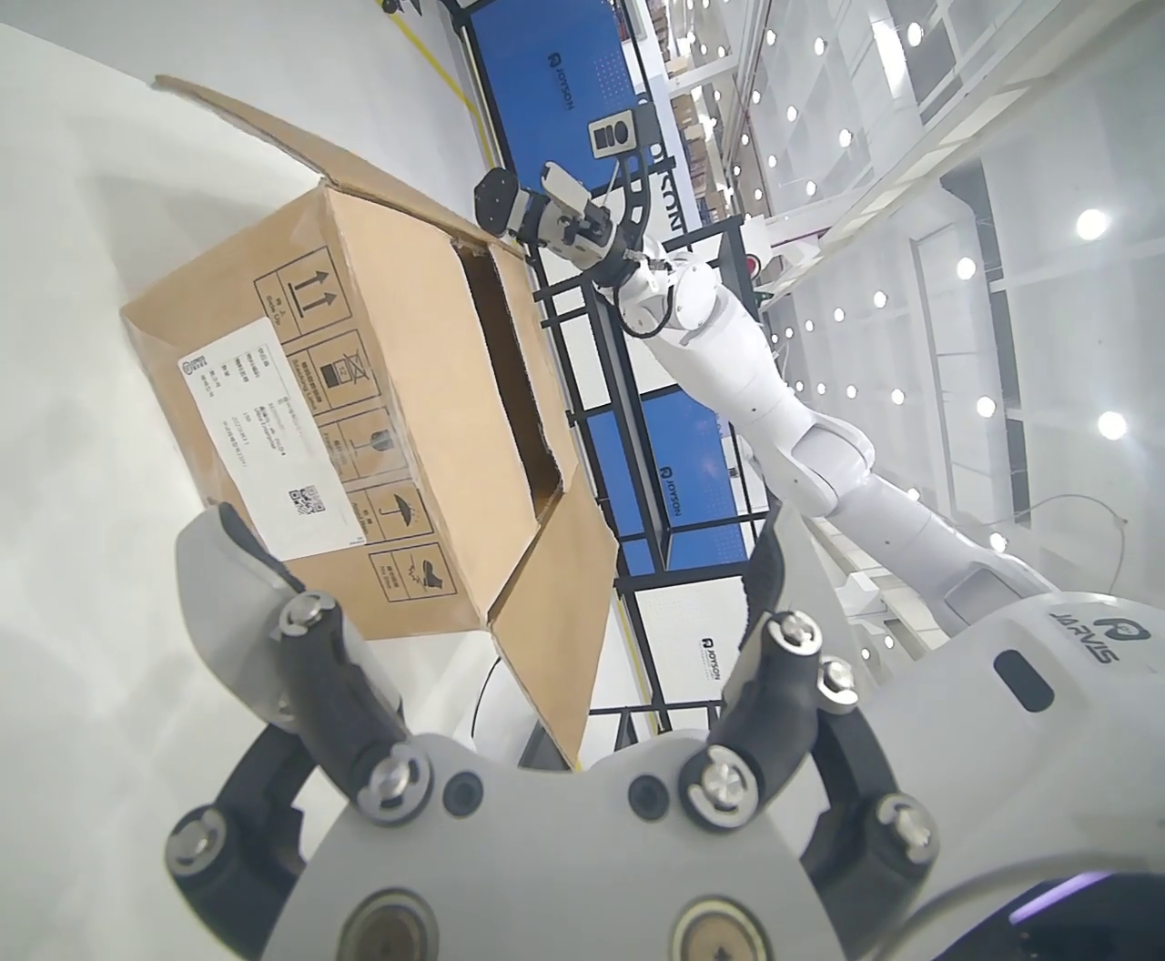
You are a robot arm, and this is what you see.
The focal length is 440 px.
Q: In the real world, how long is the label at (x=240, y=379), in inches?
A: ~4.9 inches
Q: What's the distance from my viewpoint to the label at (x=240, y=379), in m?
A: ~0.222 meters
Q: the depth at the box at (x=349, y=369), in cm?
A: ~20.8 centimeters
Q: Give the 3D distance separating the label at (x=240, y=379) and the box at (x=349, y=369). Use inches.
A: ~2.7 inches
